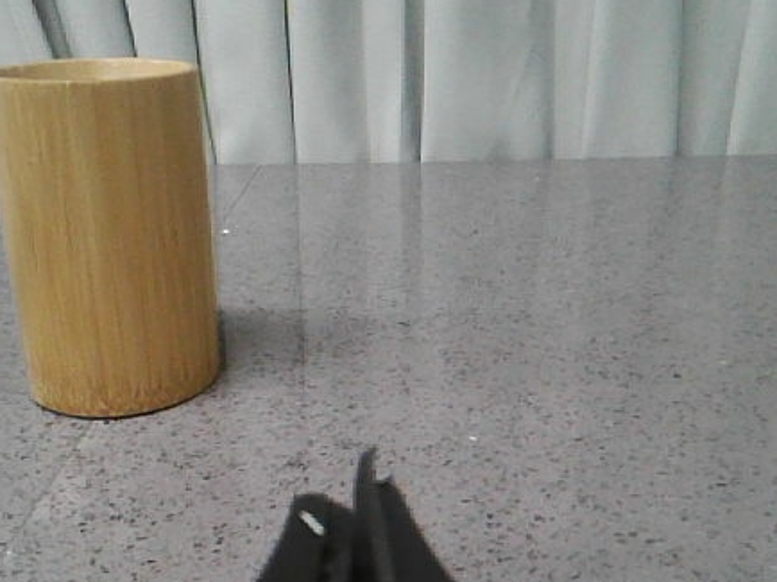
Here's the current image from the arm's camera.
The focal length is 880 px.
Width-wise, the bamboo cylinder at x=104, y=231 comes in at 3.1 in.
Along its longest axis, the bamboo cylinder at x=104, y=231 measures 5.9 in.
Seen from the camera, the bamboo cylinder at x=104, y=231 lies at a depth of 12.7 in.
